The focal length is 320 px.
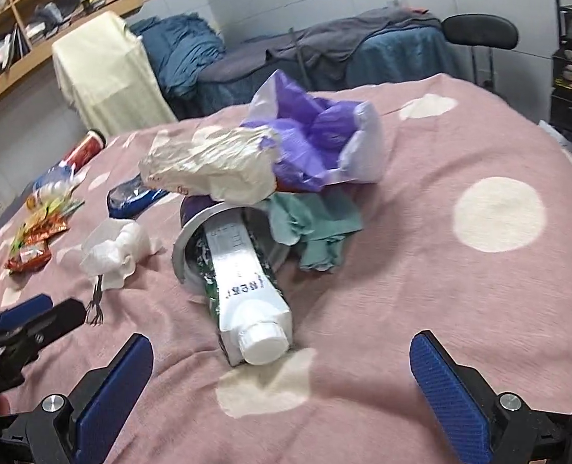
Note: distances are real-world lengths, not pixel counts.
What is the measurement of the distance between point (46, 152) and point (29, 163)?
14.6 cm

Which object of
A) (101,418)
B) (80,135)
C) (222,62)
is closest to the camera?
(101,418)

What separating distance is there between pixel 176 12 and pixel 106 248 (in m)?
3.08

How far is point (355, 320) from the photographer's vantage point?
209 millimetres

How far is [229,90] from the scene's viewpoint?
1.45 metres

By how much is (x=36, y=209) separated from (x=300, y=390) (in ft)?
3.00

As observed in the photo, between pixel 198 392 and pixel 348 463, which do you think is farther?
pixel 198 392

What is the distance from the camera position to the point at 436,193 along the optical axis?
224 millimetres

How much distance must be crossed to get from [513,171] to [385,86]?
0.25m

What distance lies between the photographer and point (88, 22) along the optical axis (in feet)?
4.06

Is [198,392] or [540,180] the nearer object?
[198,392]

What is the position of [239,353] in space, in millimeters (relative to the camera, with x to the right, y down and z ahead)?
(-29, 76, 190)

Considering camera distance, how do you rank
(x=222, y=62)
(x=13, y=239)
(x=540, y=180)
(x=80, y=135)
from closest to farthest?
(x=540, y=180) → (x=13, y=239) → (x=222, y=62) → (x=80, y=135)

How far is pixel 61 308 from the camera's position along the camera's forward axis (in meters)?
0.16

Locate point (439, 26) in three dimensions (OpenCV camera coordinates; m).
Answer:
(0.600, -0.812, 0.961)

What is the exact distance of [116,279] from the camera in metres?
0.24

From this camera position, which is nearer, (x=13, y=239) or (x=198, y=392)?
(x=198, y=392)

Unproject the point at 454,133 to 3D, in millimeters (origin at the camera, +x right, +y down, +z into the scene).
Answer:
(153, -91, 255)

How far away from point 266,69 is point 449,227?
1087mm

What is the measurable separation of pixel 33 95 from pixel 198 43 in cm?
117.0

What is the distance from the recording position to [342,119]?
0.731ft

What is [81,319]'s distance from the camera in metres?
0.17

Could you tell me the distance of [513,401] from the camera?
0.202 ft
